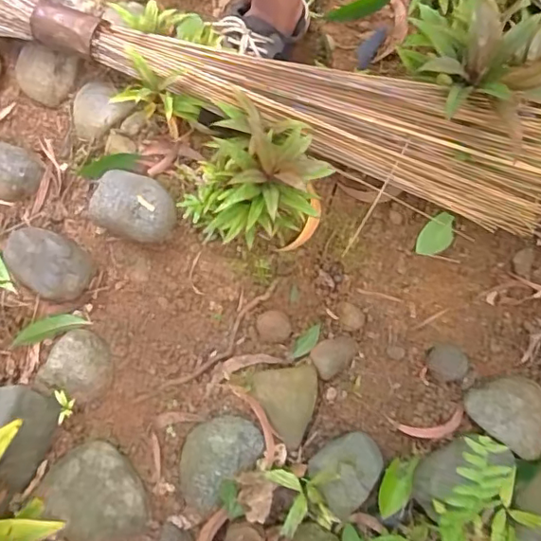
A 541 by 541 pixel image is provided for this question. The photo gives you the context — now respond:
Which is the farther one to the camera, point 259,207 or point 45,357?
point 45,357

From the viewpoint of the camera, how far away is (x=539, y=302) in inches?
28.59

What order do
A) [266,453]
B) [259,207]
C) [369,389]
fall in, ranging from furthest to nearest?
1. [369,389]
2. [266,453]
3. [259,207]

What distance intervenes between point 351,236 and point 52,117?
427 millimetres

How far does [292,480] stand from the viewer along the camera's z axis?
0.597m

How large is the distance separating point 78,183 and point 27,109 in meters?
0.131

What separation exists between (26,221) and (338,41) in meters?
0.484

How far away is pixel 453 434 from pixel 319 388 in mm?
166

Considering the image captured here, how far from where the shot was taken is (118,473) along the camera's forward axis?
1.924ft

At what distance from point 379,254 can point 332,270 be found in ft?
0.211

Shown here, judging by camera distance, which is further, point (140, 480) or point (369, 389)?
point (369, 389)

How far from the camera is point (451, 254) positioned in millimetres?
714

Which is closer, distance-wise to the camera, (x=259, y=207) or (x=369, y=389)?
(x=259, y=207)

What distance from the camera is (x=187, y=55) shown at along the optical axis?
0.605 meters

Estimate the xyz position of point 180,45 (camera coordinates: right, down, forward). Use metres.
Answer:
(-0.105, -0.264, 0.616)

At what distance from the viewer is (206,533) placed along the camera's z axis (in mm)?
587

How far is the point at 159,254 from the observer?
680mm

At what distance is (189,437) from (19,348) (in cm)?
22.8

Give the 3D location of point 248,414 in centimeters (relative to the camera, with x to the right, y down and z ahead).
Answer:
(-2.6, 16.3, 64.6)

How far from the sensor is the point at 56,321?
0.657 meters

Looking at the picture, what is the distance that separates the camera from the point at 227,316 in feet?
2.224

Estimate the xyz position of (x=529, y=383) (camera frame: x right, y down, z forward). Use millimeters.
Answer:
(307, 132, 683)

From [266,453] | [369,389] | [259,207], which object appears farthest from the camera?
[369,389]
